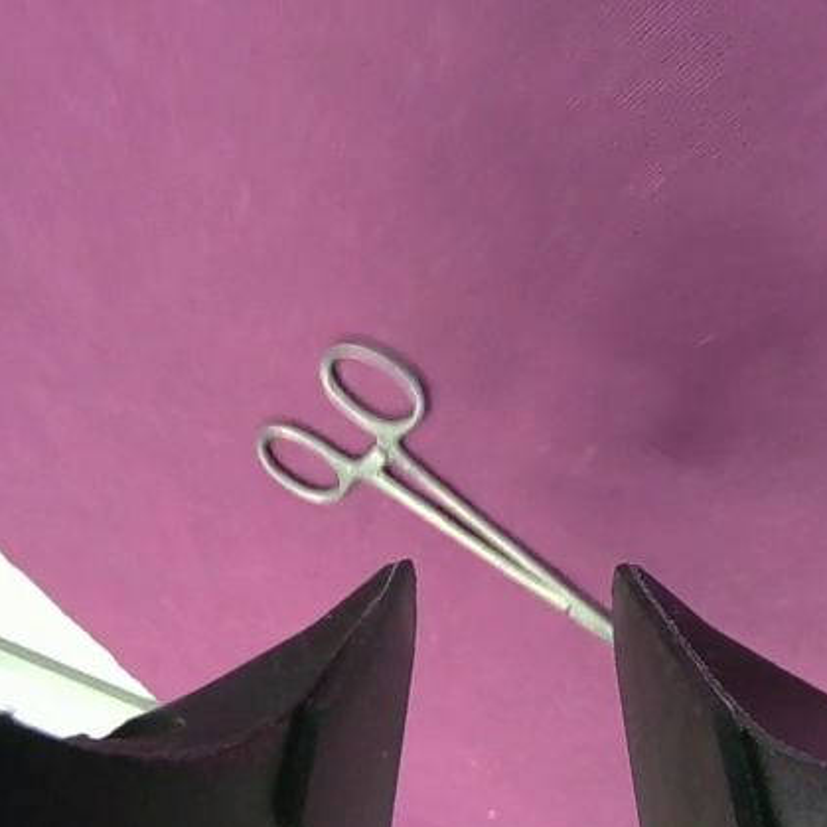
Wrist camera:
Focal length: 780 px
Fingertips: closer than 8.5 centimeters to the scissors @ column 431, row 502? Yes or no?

Yes

